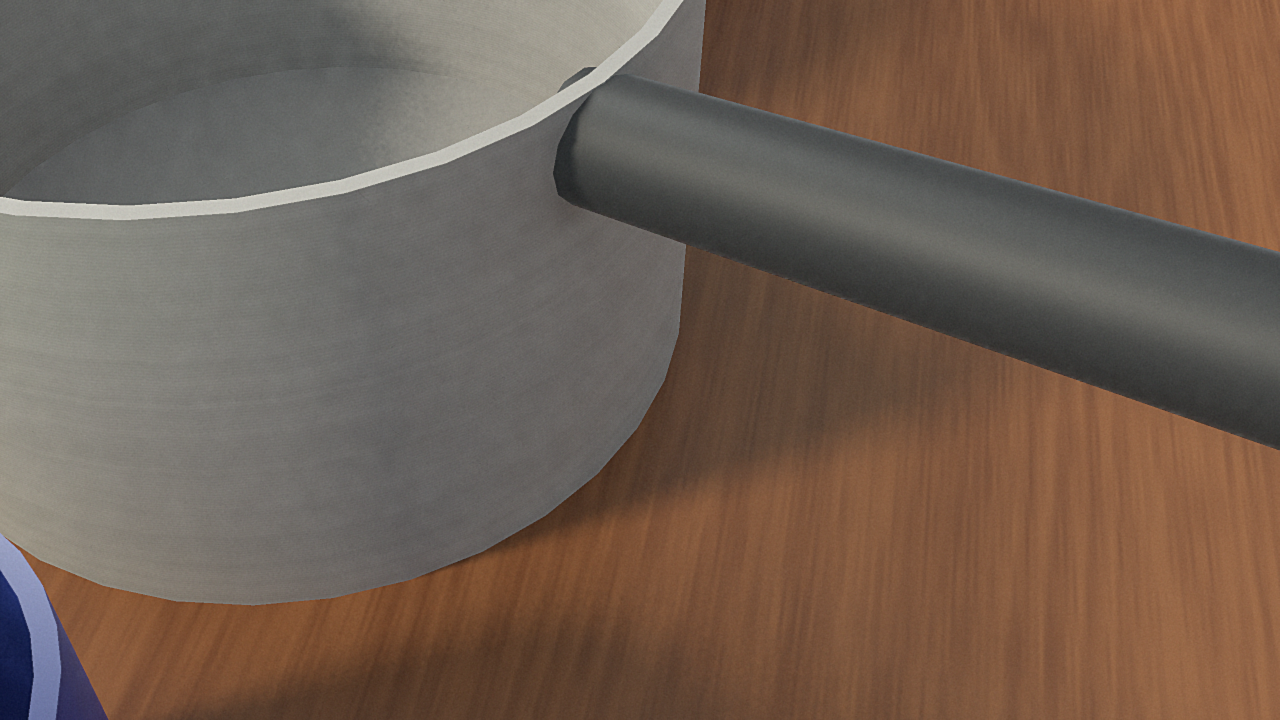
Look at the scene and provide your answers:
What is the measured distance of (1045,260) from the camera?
0.177 m

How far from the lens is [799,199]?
0.196m

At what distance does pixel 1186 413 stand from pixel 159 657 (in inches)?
7.05

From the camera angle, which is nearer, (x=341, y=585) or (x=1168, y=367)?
(x=1168, y=367)

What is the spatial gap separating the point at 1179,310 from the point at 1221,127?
0.225 metres

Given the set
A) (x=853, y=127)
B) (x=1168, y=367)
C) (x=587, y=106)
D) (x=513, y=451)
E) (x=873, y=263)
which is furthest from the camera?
(x=853, y=127)

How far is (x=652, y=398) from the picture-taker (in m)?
0.303

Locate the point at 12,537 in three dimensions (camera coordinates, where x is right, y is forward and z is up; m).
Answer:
(-0.118, 0.275, -0.033)

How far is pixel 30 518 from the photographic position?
0.262 m

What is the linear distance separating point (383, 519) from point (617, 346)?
53 mm

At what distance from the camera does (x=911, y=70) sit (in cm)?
38.5

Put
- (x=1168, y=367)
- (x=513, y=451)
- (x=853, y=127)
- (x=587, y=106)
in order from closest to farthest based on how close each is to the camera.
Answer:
(x=1168, y=367) < (x=587, y=106) < (x=513, y=451) < (x=853, y=127)

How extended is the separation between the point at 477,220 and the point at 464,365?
30 millimetres

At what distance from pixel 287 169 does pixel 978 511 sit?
17.8 centimetres

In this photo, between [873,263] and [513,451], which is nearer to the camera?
[873,263]

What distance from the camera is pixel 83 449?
237mm

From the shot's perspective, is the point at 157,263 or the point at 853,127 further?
the point at 853,127

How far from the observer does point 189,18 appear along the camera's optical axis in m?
0.356

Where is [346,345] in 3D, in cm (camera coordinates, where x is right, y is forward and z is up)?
(-4.5, 22.3, 0.2)

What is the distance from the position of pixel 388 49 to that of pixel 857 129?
12.0 cm

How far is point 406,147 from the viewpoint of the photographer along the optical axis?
13.94 inches

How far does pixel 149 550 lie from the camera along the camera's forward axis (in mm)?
257

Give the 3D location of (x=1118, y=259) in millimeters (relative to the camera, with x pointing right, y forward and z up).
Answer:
(56, 173, 12)
